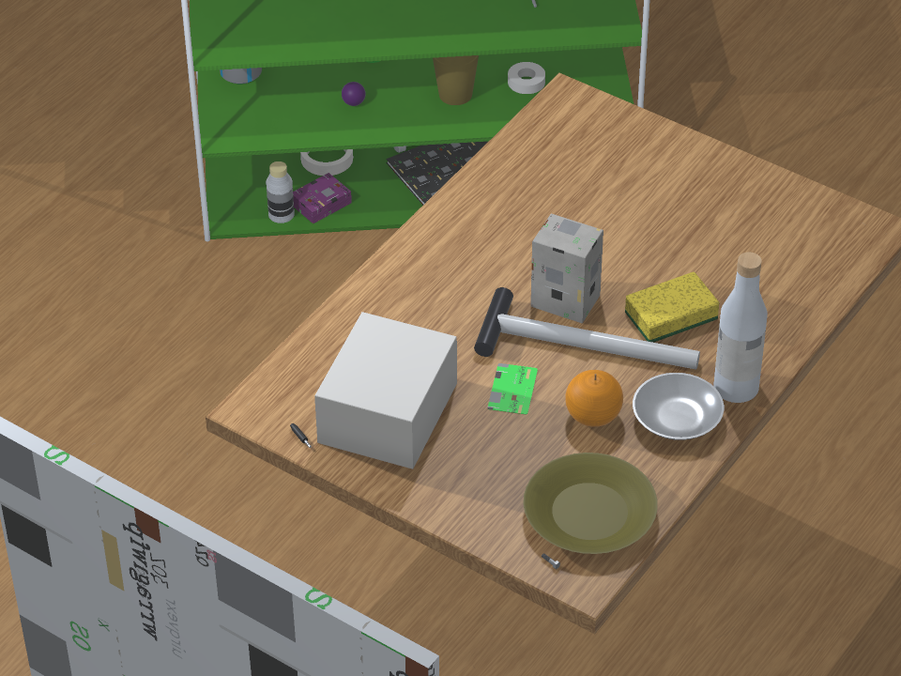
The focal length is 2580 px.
Q: Figure out the depth difference between point (730,138) and the closer hammer at (572,336)
Report lengths in m.
A: ~1.4m
Q: Give me the range from the camera to point (316,550). Report lengths in m.
A: ~4.1m
Q: Determine the distance from point (316,550) to the box at (566,268). Report lengths in m.
A: ~0.9m
Q: How far does the box at (566,268) lie from the point of view of this shot? Report lengths in m.
A: ~3.5m
Q: Not the pixel distance, the real one: how far is the card at (512,389) from the hammer at (572,336)? Report lengths in m.
A: ~0.1m
Q: Looking at this photo, what's the depth of the card at (512,389)? Report lengths in m.
A: ~3.4m
Q: i need the depth for point (422,349)
Report lengths in m.
A: ~3.4m
